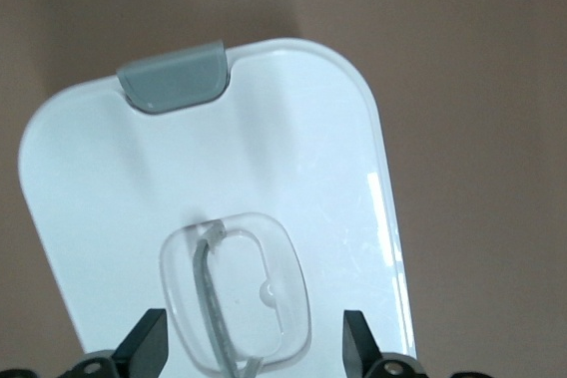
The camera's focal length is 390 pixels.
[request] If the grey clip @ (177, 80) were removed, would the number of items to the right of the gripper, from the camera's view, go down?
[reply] No.
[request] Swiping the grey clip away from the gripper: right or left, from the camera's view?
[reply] Left.
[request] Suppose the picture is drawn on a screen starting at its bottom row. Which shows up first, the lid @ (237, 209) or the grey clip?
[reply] The lid.
